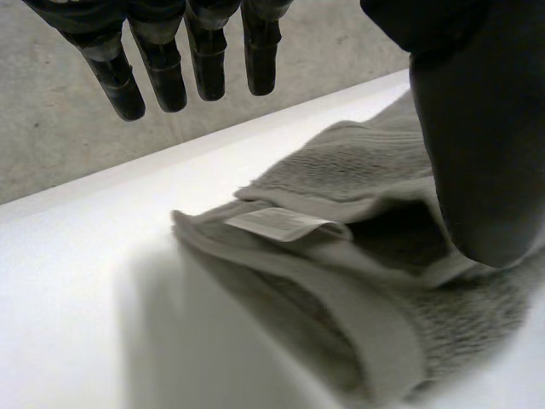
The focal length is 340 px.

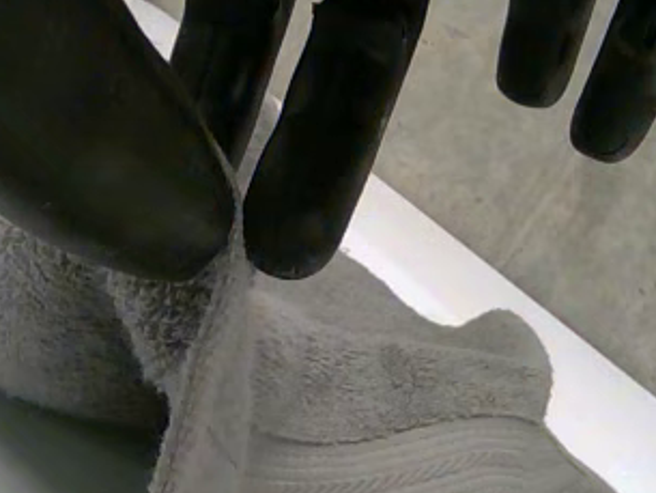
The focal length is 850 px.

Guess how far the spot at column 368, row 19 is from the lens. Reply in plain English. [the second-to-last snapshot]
Estimated at 77.5 centimeters.

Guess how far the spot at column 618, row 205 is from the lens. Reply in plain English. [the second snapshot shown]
The spot at column 618, row 205 sits about 67.4 centimeters away.

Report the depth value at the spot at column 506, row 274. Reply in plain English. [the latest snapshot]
I'd say 72.5 centimeters.

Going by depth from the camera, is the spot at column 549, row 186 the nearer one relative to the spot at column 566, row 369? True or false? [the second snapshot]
false

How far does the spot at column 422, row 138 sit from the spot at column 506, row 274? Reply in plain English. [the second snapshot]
Looks like 14.8 centimeters.

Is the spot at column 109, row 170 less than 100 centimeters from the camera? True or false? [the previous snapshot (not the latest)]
true

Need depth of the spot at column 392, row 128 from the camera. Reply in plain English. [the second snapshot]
It's 80.4 centimeters away.

